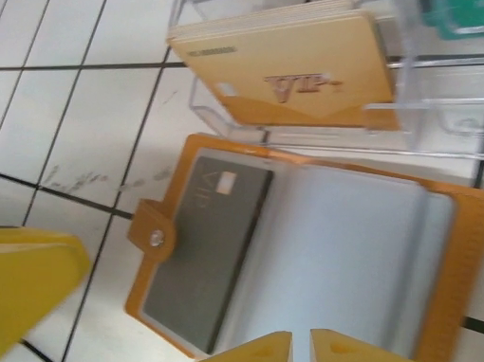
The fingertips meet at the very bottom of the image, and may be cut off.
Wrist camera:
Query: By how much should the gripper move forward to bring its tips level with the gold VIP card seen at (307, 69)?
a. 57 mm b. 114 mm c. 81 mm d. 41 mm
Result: c
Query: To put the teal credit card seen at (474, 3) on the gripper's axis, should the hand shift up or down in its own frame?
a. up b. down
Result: a
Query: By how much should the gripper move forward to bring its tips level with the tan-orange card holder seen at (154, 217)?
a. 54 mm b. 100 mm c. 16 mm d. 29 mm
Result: b
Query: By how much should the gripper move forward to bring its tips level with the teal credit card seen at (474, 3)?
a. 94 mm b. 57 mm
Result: b
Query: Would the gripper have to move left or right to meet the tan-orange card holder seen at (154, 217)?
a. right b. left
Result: b
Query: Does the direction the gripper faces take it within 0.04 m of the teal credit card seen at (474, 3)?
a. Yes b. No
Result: b
